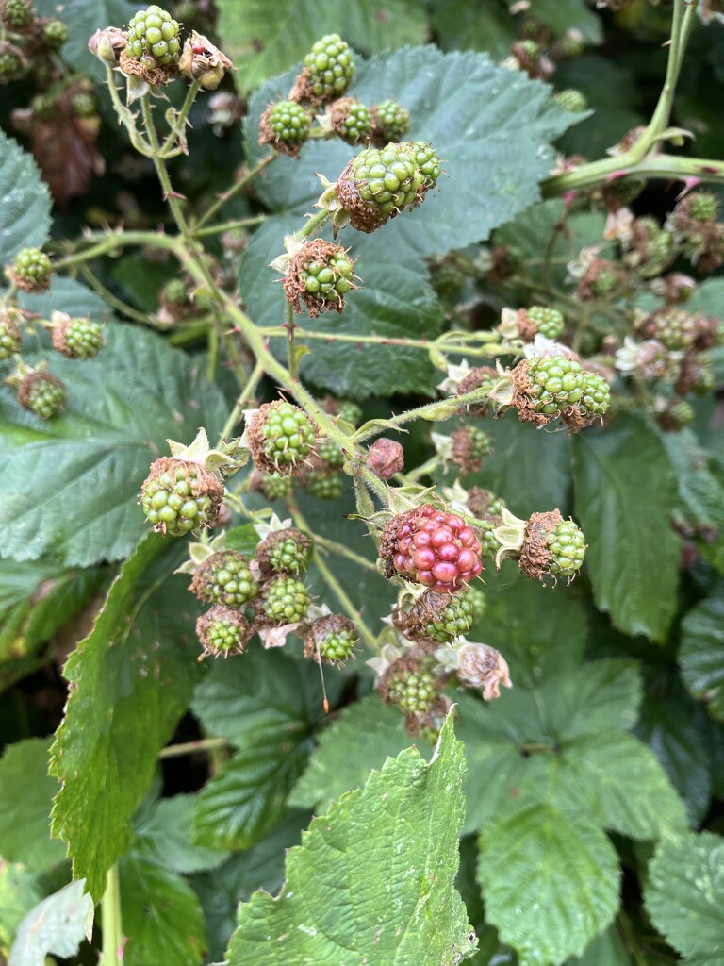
The distance separating the green berry on stalk at (x=181, y=495) and the green leaf at (x=120, y=711) is roughly 6.7 cm.
The unripe green blackberry at (x=379, y=185) measures 1.2 cm across.
From where the picture was taken, the green berry on stalk at (x=181, y=495) is about 16.5 cm away.
The span of the green berry on stalk at (x=181, y=495) from edge to edge is 1.3 cm.
